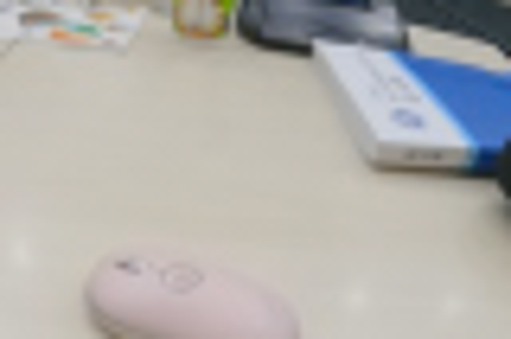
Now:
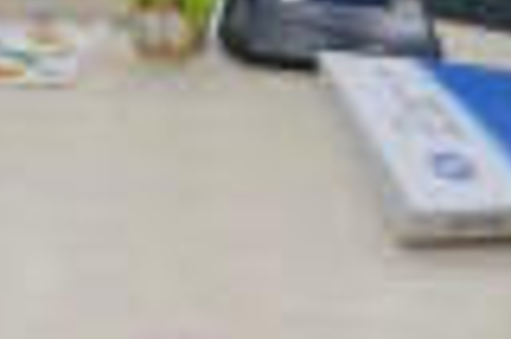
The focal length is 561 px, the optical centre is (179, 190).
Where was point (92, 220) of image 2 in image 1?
[159, 137]
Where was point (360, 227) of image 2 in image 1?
[342, 154]
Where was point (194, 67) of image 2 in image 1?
[219, 45]
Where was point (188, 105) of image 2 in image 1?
[217, 71]
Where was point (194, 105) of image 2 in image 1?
[221, 71]
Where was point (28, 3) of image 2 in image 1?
out of view
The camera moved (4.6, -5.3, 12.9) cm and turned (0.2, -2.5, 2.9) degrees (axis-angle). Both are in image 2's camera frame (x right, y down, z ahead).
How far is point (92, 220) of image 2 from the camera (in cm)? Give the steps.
Match in image 1: (159, 137)
Lens distortion: small
Without the rotation = (159, 137) rotated by (-0.2, 2.5, -2.9) degrees = (181, 139)
Disparity in x = 181 - 92 = 89 px
Pixels from centre = 181 - 179 = 2 px
Depth = (focal length * move right - pixels from centre * move ahead) / disparity = (561 * 4.6 - 2 * 12.9) / 89 = (2580.6 - 25.8) / 89 = 2554.8 / 89 = 28.7 cm
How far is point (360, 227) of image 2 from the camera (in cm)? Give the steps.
Match in image 1: (342, 154)
Lens distortion: too large to triangulate
Depth by eye ≈ 29.3 cm
